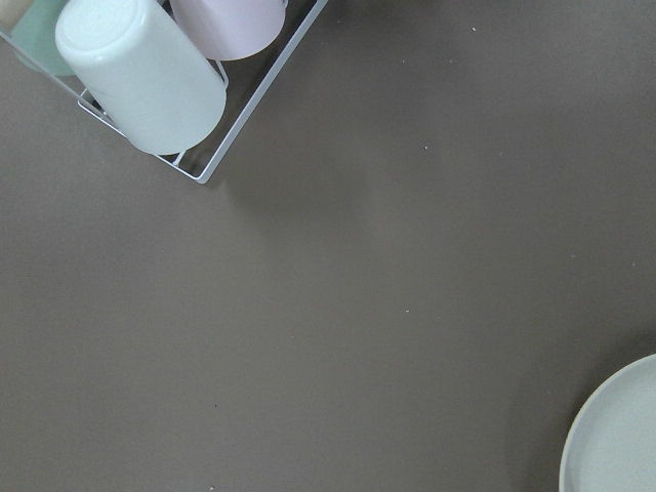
### Is the cup rack at pixel <213, 162> in excess of 300 millimetres from the lens? Yes or no?
Yes

### how far away is pixel <122, 353> from the camera in this shot
387 millimetres or so.

### Looking at this photo, what's the depth of pixel <158, 203>?
That's 402 millimetres.

### What's the camera depth reading for pixel <150, 376>?
383 millimetres, roughly.

### What depth would a depth sensor at the camera report for pixel <376, 390>?
About 368 millimetres from the camera.

